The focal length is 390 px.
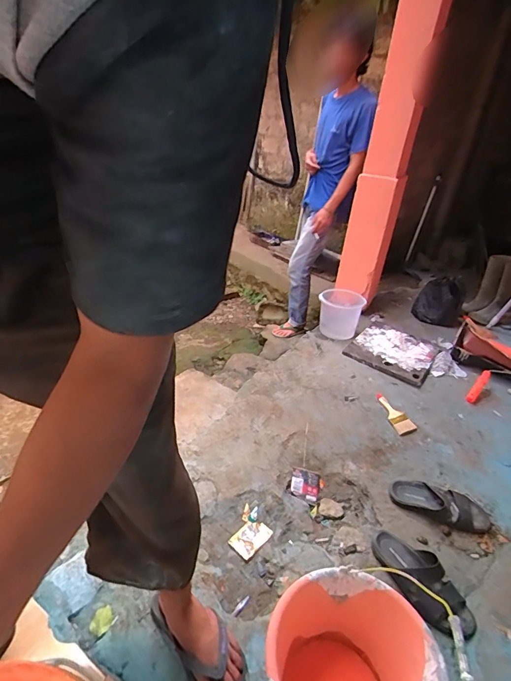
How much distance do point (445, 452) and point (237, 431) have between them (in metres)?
0.668

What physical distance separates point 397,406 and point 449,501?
402 mm

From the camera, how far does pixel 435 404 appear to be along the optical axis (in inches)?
56.73

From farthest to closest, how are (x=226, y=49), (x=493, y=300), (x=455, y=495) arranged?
1. (x=493, y=300)
2. (x=455, y=495)
3. (x=226, y=49)

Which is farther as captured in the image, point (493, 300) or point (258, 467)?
point (493, 300)

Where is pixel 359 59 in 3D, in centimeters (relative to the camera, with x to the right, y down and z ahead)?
(59.1, -159.4, 224.0)

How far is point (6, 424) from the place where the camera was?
1.703 m

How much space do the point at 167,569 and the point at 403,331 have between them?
1.469 metres

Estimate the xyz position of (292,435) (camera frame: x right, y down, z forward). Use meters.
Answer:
(0.124, 0.319, 1.329)

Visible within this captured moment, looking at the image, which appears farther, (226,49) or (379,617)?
(379,617)

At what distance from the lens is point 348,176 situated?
194.6 centimetres

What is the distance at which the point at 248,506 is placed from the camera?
109.2 centimetres

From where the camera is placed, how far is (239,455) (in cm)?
123.8

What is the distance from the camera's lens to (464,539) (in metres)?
1.003

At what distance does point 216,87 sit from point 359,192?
6.082 feet

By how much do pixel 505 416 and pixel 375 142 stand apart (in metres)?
1.298

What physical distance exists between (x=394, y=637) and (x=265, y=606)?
31.2cm

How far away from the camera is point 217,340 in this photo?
7.875 ft

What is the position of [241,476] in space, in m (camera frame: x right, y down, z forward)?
(-0.042, 0.402, 1.169)

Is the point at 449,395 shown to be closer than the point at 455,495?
No

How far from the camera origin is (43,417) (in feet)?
1.005

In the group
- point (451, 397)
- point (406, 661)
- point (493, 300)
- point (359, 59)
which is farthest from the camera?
point (359, 59)

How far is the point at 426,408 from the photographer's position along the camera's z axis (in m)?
1.417
